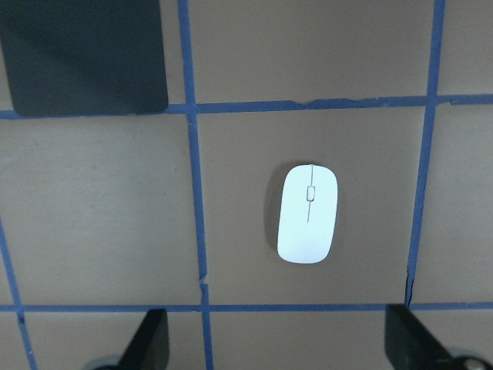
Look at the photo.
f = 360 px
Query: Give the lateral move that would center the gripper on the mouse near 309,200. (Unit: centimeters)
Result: 5.2 to the right
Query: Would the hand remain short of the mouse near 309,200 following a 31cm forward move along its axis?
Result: no
